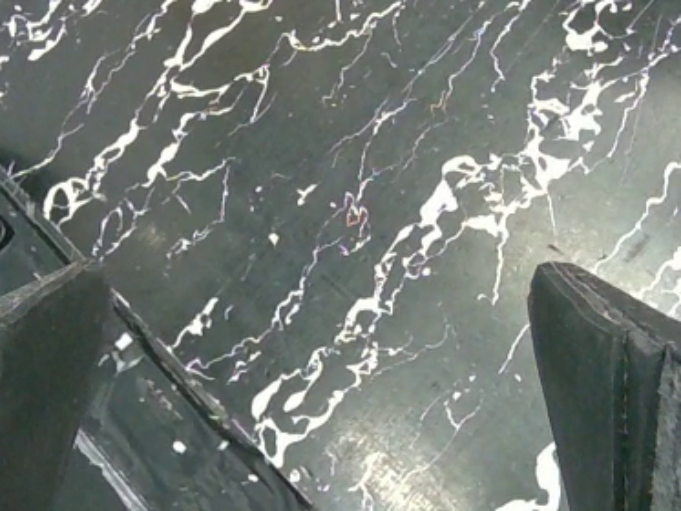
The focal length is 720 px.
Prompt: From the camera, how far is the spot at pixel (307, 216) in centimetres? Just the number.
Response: 45.1

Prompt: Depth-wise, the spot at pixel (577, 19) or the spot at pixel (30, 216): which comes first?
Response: spot at pixel (577, 19)

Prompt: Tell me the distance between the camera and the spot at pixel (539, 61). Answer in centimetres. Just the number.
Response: 43.1

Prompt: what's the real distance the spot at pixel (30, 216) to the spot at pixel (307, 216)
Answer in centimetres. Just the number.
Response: 19.8

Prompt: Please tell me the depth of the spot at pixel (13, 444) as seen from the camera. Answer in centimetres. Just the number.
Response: 10.8

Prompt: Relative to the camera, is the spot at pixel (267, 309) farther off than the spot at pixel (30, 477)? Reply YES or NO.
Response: YES

